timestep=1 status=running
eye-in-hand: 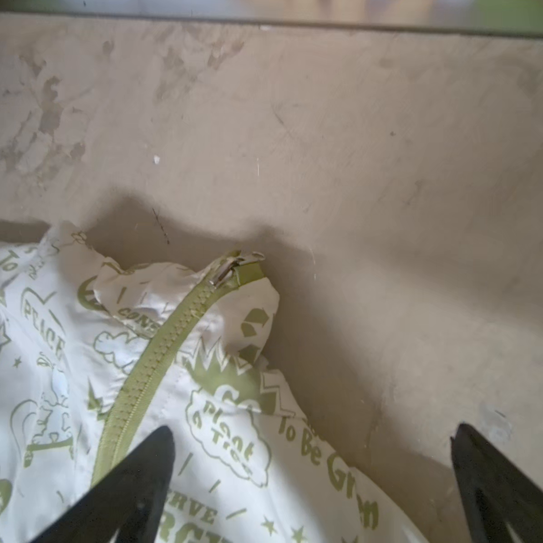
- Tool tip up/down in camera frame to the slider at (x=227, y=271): up
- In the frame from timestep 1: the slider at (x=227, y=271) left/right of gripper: left
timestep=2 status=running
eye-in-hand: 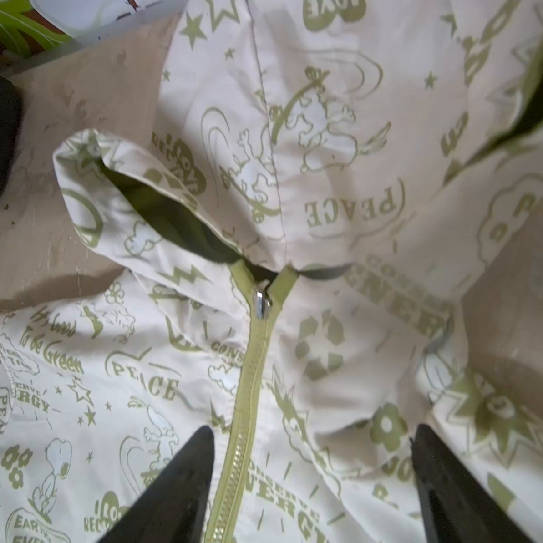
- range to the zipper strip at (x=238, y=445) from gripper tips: 0.11 m
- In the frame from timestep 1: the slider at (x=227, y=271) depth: 0.16 m
